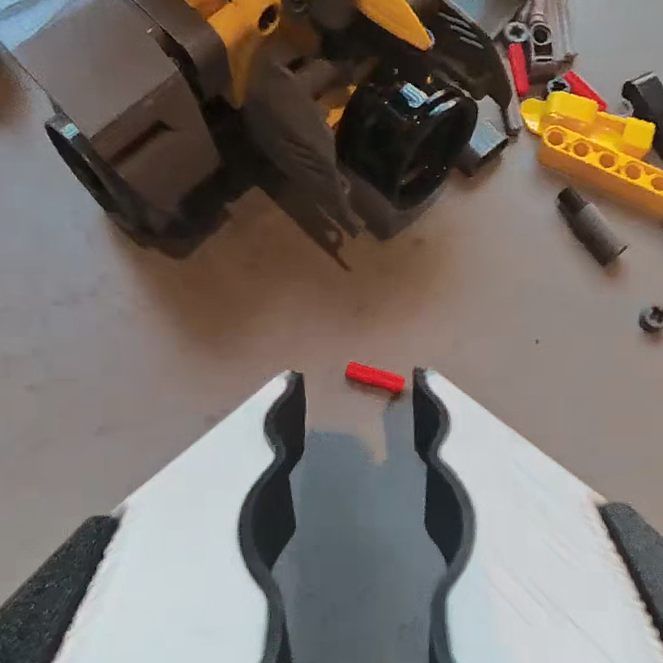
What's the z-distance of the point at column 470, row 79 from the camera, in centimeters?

approx. 18cm

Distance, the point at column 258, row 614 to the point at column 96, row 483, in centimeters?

approx. 11cm

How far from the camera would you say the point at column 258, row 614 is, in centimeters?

approx. 7cm

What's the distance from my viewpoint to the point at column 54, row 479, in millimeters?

approx. 172mm

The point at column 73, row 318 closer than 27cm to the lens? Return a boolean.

true

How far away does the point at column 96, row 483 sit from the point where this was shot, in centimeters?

approx. 17cm

